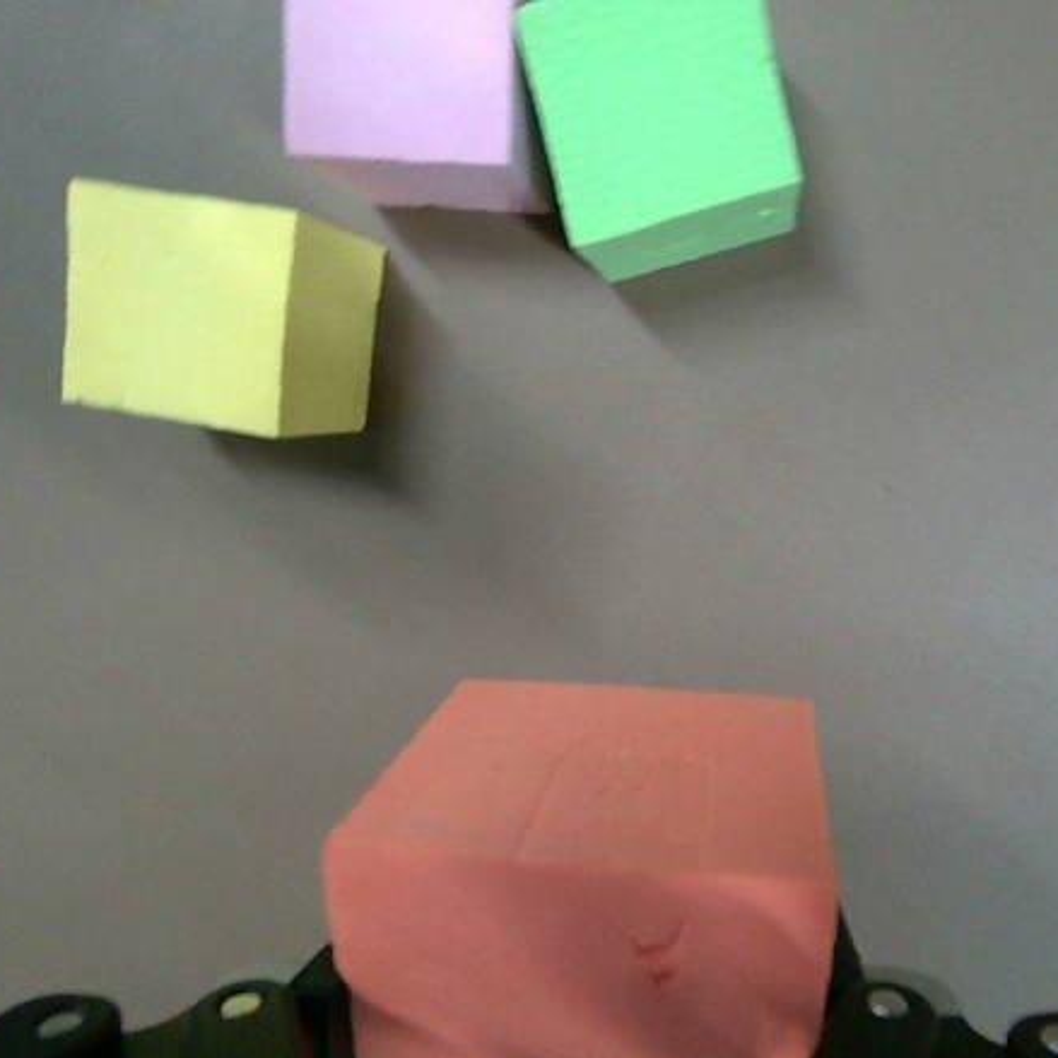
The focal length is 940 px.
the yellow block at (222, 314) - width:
5.9 centimetres.
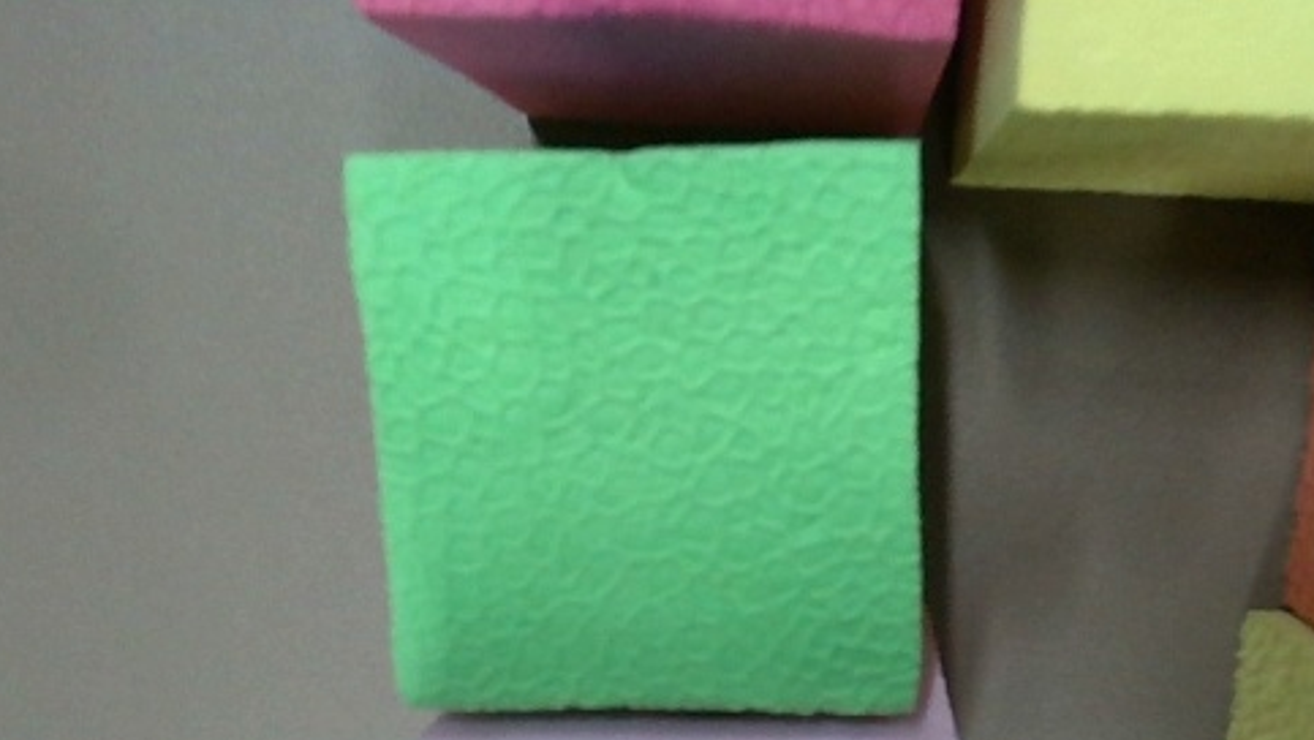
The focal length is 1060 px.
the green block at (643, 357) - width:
5.6 centimetres.
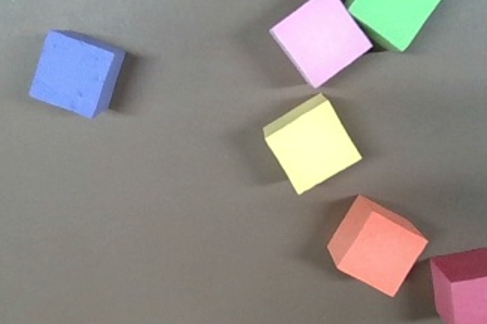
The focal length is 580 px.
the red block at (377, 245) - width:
7.4 centimetres.
